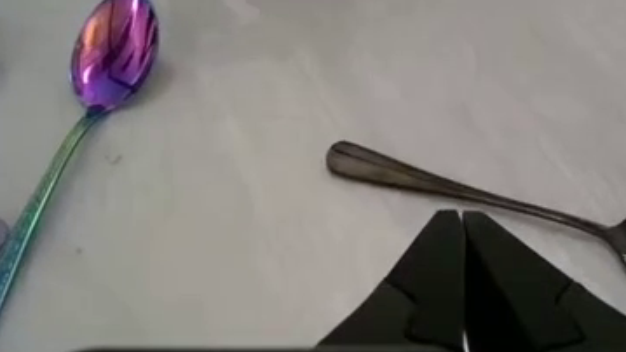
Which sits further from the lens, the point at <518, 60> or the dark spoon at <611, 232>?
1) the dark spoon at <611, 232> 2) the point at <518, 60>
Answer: 2
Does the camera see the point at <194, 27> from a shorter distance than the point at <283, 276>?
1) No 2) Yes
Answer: 1
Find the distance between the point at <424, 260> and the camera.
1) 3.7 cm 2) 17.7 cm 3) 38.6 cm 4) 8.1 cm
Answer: 4
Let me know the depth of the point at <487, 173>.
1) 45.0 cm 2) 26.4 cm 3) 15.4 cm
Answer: 2
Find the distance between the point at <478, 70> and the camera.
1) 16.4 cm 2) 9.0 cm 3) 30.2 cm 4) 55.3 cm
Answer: 3
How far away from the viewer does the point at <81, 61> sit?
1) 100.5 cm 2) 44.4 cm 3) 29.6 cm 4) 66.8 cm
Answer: 3
